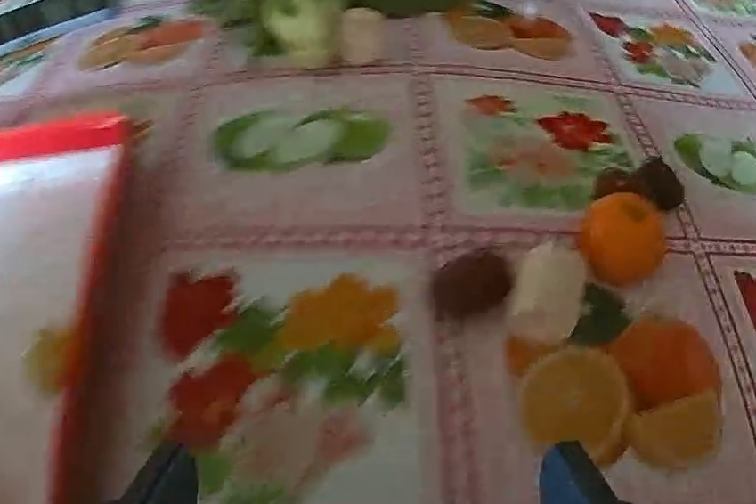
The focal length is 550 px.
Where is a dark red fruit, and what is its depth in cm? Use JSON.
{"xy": [472, 288], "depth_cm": 18.1}
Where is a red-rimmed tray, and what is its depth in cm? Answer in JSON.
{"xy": [81, 303], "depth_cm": 15.9}
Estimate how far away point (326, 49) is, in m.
0.267
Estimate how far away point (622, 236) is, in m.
0.184
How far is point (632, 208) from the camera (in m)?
0.185
